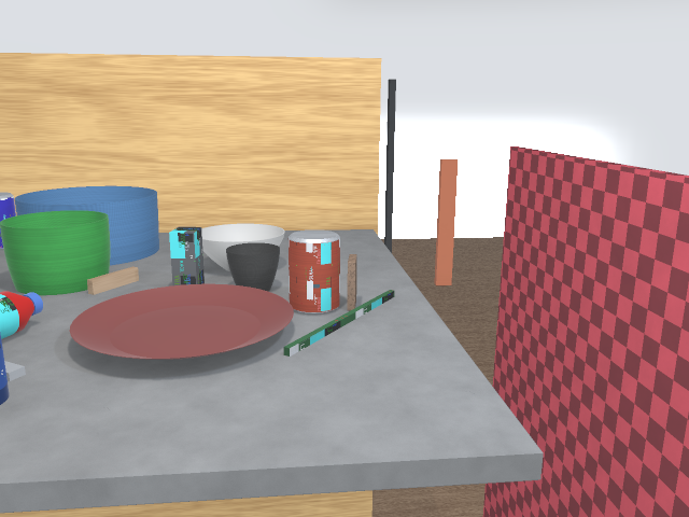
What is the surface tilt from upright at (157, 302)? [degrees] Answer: about 68°
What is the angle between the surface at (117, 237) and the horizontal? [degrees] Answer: about 88°
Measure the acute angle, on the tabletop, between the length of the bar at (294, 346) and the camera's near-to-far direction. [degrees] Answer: about 32°
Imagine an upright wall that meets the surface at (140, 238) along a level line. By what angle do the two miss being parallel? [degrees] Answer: about 2°
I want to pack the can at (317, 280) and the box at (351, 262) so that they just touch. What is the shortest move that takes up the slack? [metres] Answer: about 0.012m
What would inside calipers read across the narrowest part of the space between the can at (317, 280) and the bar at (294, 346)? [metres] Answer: about 0.031m
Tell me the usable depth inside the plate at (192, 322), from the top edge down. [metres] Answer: about 0.019m
